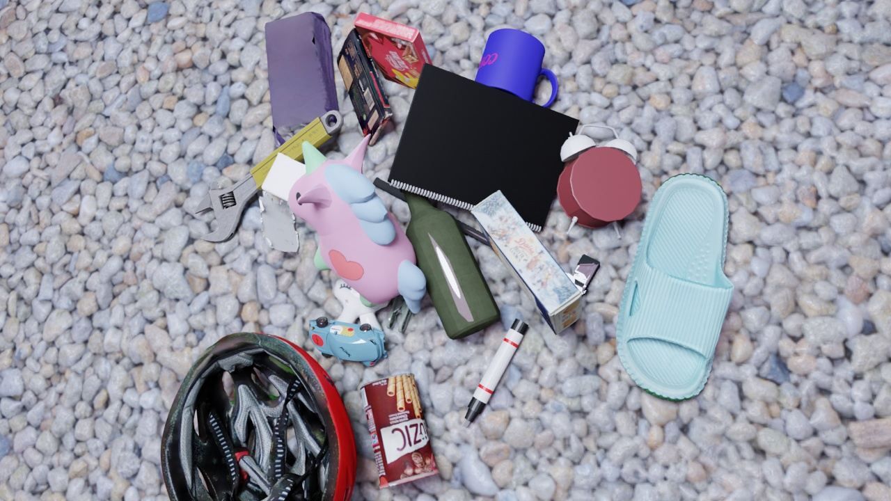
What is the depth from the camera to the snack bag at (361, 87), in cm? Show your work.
Edge pixels: (346, 37), (382, 132)
Real size across the view ≈ 14.4 cm
Size in pixels = sqrt((382 - 346)^2 + (132 - 37)^2) = 102 px
Focal length ≈ 640 px
Distance from the camera = focal length * real size / size in pixels = 640 * 14.4 / 102 = 90.4 cm
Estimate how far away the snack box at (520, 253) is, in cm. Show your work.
Edge pixels: (484, 198), (576, 321)
Real size across the view ≈ 17.4 cm
Size in pixels = sqrt((576 - 484)^2 + (321 - 198)^2) = 154 px
Distance from the camera = focal length * real size / size in pixels = 640 * 17.4 / 154 = 72.3 cm
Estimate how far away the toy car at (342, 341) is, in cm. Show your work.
Edge pixels: (309, 335), (385, 347)
Real size across the view ≈ 9.8 cm
Size in pixels = sqrt((385 - 309)^2 + (347 - 335)^2) = 77 px
Distance from the camera = focal length * real size / size in pixels = 640 * 9.8 / 77 = 81.5 cm
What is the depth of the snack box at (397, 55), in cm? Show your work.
Edge pixels: (358, 34), (431, 62)
Real size across the view ≈ 10.5 cm
Size in pixels = sqrt((431 - 358)^2 + (62 - 34)^2) = 78 px
Distance from the camera = focal length * real size / size in pixels = 640 * 10.5 / 78 = 86.2 cm
